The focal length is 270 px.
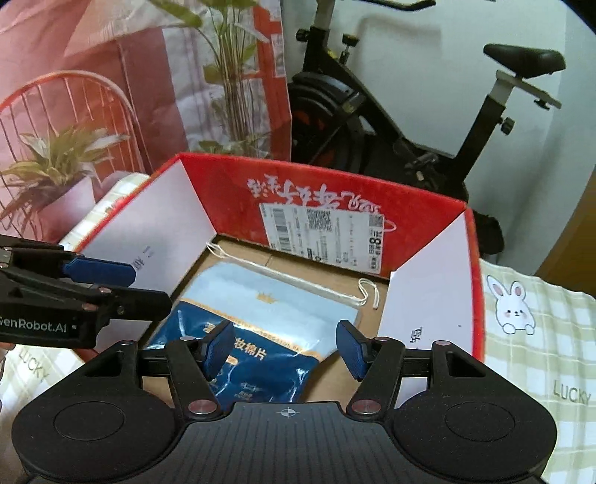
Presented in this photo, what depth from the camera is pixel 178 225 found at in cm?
29.8

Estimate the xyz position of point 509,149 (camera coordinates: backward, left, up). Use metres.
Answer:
(-0.724, -0.842, 0.418)

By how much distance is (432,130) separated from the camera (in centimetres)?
89.4

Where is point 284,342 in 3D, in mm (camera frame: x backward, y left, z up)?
(-222, 0, -67)

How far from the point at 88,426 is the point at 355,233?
25.9 centimetres

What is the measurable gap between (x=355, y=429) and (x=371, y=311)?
0.779ft

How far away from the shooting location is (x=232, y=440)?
0.046 metres

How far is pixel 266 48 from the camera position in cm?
63.4

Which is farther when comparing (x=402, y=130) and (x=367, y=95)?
(x=402, y=130)

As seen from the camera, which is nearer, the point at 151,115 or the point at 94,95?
the point at 94,95

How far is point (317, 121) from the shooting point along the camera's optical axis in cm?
89.7

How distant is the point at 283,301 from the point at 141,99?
21.21 inches

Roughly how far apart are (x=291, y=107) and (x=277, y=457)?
3.455ft

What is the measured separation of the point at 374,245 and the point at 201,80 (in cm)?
59.6

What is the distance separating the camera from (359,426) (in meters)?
0.048

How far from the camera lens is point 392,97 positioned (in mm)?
911

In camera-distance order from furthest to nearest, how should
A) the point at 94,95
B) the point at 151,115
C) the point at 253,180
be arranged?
the point at 151,115, the point at 94,95, the point at 253,180

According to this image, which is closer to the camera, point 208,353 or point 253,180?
point 208,353

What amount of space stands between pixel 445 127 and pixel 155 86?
98.7 cm

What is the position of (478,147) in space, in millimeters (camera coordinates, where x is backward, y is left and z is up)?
(-601, -551, 320)

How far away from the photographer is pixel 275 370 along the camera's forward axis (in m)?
0.207

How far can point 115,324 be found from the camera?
0.217 metres

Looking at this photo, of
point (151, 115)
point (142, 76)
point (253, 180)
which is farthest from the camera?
point (151, 115)
